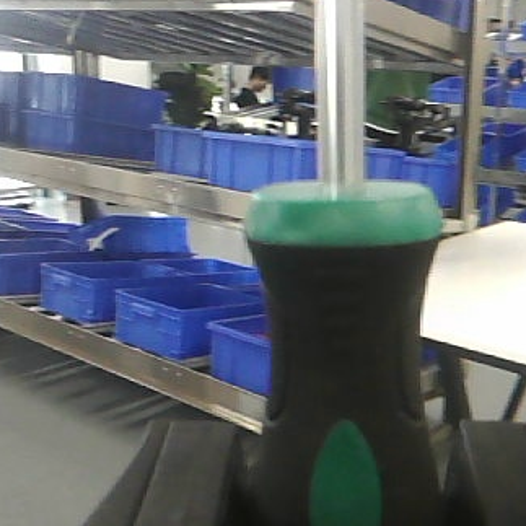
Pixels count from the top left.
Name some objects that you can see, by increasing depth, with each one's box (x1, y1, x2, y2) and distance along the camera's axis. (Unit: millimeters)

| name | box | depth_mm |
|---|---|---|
| blue plastic bin | [207, 316, 272, 396] | 2083 |
| blue plastic bin | [116, 278, 262, 360] | 2277 |
| blue plastic bin | [155, 124, 207, 179] | 2398 |
| blue plastic bin | [41, 261, 173, 324] | 2570 |
| blue plastic bin | [23, 72, 168, 129] | 2926 |
| blue plastic bin | [21, 109, 155, 161] | 3030 |

